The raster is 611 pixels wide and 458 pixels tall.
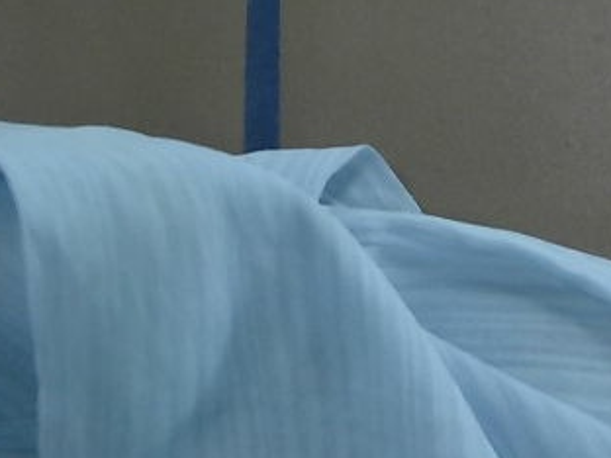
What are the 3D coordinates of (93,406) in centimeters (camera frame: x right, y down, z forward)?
(-4.4, 3.6, 18.9)

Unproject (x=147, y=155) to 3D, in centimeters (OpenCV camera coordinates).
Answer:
(-3.2, -1.5, 18.4)

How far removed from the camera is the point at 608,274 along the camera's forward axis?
0.212 m

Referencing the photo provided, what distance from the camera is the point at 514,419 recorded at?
202 millimetres

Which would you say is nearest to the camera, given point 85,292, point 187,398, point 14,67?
point 85,292

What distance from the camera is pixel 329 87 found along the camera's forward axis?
0.813 feet

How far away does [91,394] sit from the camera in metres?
0.188

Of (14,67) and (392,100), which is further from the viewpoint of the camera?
(14,67)

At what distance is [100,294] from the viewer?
178 mm

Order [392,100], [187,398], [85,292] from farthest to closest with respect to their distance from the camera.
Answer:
[392,100]
[187,398]
[85,292]

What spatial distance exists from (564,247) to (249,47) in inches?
4.07

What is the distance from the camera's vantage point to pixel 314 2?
25.9 cm

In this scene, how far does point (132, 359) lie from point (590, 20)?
0.490ft

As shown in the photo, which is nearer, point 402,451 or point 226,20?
point 402,451

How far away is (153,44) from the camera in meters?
0.263

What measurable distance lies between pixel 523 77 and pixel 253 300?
0.322 feet

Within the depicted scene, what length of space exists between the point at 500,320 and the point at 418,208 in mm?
35

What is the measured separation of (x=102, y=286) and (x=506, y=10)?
138 millimetres

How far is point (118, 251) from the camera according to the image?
0.178m

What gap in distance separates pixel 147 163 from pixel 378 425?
0.244 ft

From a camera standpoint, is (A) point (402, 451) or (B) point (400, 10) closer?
(A) point (402, 451)

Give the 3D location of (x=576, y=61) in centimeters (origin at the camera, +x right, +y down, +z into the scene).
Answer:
(7.1, -4.4, 23.8)

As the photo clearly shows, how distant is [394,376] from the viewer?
0.198 metres
